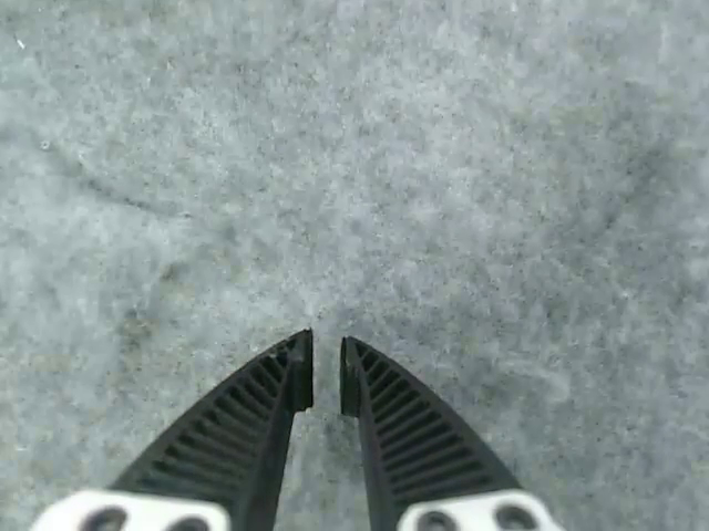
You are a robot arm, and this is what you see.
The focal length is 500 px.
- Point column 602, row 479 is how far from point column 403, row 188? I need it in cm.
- Around 11.1 cm.
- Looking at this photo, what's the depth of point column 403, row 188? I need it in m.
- It's roughly 0.161 m from the lens.
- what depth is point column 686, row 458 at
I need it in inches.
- I'd say 6.3 in.
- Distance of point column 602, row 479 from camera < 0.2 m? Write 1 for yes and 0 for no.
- 1
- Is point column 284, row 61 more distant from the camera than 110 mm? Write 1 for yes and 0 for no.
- 1
